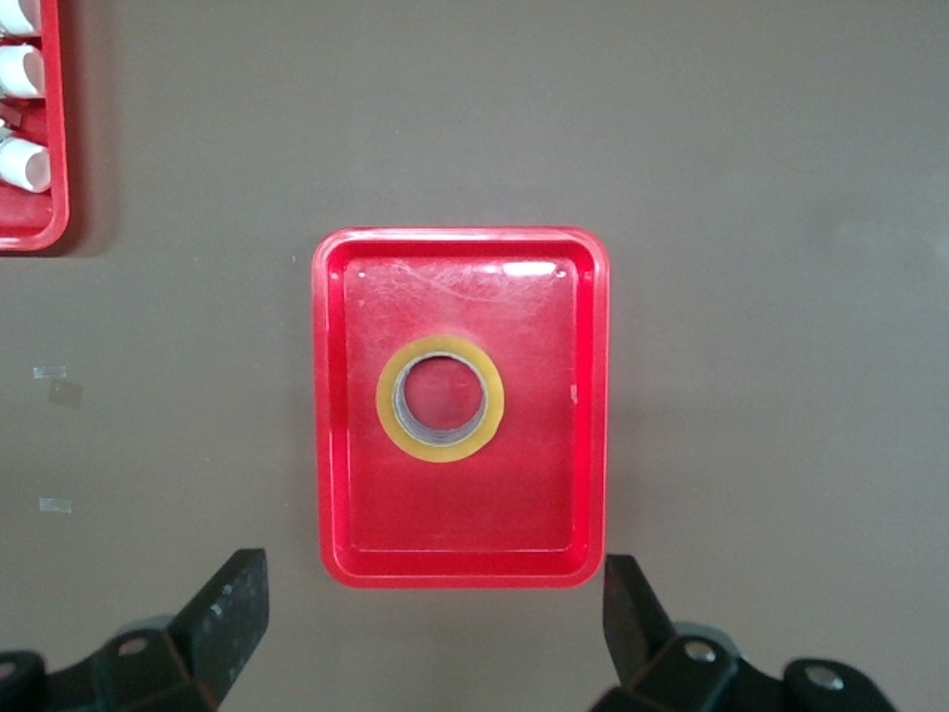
Q1. Please report the left/right offset of the tape at [420, 441] from the gripper. In m, please. Format: JSON Positive means left.
A1. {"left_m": 0.037}

Q2. The red tray at [493, 508] left of the gripper? Format: JSON
A2. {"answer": false}

